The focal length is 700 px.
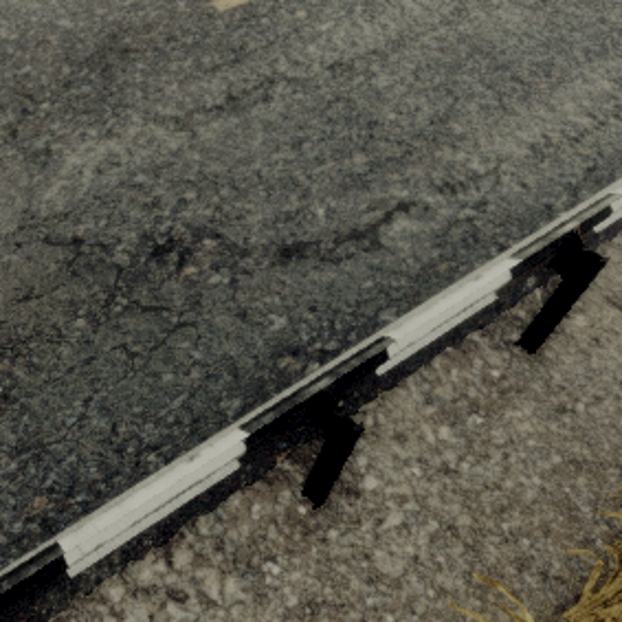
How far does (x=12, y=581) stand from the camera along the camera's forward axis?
100.0 inches

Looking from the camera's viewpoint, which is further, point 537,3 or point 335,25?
point 537,3

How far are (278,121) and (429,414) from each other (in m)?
2.76

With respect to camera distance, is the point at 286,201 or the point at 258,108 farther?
the point at 258,108

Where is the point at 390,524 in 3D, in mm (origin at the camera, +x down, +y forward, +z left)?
(1266, 4184, -455)

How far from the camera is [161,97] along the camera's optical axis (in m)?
6.02

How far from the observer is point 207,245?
508 centimetres

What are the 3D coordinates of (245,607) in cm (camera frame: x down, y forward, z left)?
(161, 363, 34)

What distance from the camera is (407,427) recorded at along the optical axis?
4.66 meters

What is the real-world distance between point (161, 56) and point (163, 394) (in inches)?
137

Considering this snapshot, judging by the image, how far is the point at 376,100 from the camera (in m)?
6.56

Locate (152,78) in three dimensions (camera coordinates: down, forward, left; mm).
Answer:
(-1917, 6173, 1366)

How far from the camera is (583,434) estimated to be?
16.2 ft

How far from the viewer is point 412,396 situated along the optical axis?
480 cm

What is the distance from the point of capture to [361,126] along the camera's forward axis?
20.6 feet

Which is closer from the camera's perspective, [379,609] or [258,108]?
[379,609]

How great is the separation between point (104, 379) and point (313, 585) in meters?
1.74

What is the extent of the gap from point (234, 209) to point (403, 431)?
2.03 metres

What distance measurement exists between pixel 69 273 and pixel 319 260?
5.77 ft

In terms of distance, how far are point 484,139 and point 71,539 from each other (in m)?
4.98

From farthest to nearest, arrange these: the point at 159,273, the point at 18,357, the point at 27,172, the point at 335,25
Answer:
the point at 335,25 > the point at 27,172 > the point at 159,273 > the point at 18,357

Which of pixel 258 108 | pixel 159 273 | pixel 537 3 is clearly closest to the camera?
pixel 159 273

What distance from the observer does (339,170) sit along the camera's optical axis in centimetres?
588
